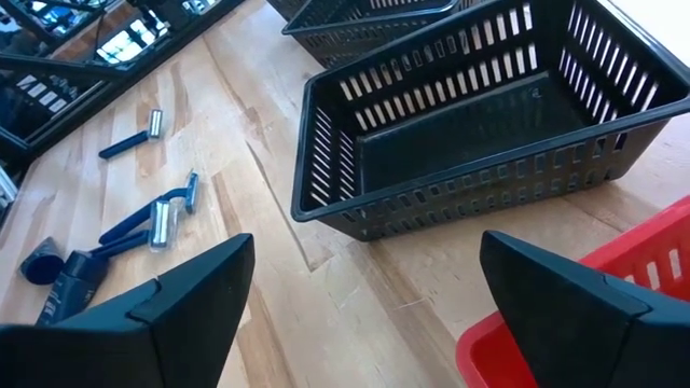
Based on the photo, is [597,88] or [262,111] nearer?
[597,88]

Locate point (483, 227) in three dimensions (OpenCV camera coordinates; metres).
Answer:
(0.071, 0.018, 0.176)

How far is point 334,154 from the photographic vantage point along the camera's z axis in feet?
0.691

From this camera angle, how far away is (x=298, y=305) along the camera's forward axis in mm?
198

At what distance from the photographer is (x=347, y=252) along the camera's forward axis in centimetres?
20.4

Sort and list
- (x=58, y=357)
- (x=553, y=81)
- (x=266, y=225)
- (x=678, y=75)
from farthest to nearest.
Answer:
(x=266, y=225)
(x=553, y=81)
(x=678, y=75)
(x=58, y=357)

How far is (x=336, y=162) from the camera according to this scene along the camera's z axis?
0.210m

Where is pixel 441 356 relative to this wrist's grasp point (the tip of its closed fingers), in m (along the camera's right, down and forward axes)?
(0.032, 0.053, 0.042)

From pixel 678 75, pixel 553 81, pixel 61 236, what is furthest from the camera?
pixel 61 236

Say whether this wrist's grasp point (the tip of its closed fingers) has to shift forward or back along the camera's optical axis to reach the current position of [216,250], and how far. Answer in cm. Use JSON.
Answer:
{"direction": "back", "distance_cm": 1.8}

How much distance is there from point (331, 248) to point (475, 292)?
8.6cm

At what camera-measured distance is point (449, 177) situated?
0.141 meters

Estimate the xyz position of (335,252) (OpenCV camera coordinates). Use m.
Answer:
(-0.004, 0.036, 0.208)

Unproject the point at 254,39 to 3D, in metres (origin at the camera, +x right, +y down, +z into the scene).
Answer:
(-0.120, -0.210, 0.479)

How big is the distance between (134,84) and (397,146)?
1.920 ft

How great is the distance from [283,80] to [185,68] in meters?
0.260

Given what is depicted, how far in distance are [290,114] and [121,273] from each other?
19.9 cm

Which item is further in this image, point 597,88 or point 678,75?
point 597,88

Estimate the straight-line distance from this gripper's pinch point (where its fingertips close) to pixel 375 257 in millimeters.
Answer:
88

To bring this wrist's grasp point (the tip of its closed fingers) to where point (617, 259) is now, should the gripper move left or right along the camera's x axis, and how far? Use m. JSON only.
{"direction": "right", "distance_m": 0.064}

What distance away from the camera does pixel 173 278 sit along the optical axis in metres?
0.074

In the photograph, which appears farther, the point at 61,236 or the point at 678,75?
the point at 61,236

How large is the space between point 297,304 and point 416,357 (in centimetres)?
7.4

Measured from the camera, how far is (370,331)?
17.1cm

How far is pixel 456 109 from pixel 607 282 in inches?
6.73

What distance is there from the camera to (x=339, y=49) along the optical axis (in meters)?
0.286

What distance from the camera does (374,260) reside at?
194 mm
